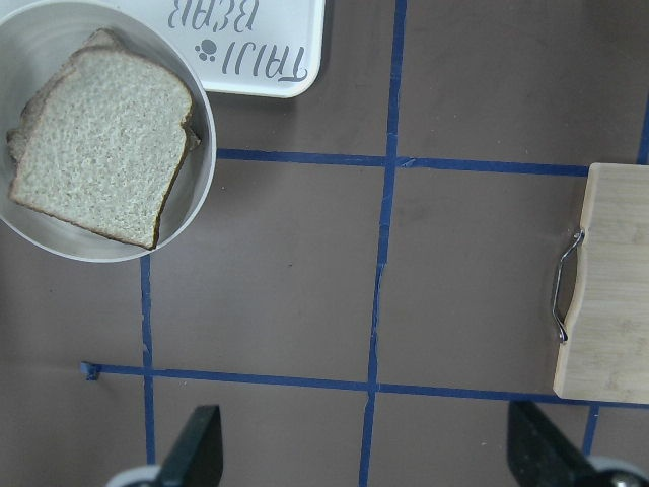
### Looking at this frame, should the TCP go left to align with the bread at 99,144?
yes

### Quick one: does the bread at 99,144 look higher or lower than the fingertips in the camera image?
higher

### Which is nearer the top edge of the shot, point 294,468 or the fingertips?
the fingertips

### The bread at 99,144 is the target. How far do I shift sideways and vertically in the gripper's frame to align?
left 160 mm; up 105 mm

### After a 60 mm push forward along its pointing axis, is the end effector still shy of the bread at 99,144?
yes

